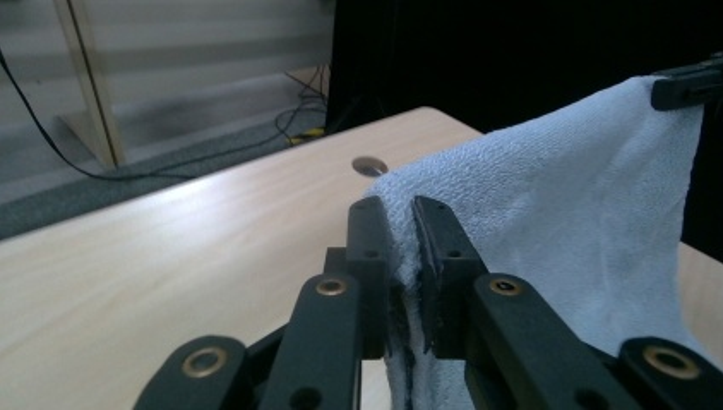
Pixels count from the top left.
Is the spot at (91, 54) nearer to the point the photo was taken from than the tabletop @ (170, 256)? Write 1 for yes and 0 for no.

0

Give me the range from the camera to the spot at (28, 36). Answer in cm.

100.1

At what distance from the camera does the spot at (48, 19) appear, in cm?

102.0

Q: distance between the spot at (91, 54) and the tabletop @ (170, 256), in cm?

116.9

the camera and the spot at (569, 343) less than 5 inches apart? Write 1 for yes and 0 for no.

1

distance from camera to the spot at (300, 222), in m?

0.396

